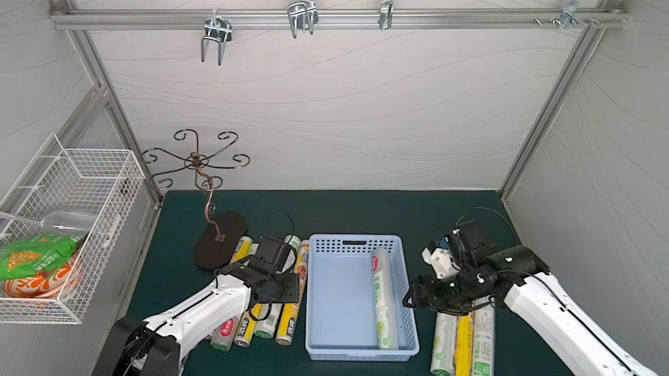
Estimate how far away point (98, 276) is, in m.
0.650
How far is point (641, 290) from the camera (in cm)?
75.8
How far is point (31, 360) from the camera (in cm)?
71.4
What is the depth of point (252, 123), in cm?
106.8
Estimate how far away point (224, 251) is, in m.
1.072
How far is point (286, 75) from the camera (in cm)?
95.3
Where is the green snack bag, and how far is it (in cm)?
(46, 252), 56.1 cm
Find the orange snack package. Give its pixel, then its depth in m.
(45, 283), 0.635 m
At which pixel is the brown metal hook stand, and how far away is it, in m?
(198, 163), 0.858 m
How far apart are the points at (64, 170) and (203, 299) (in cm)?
48.3
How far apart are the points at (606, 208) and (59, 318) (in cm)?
113.2
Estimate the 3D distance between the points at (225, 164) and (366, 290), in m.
0.491
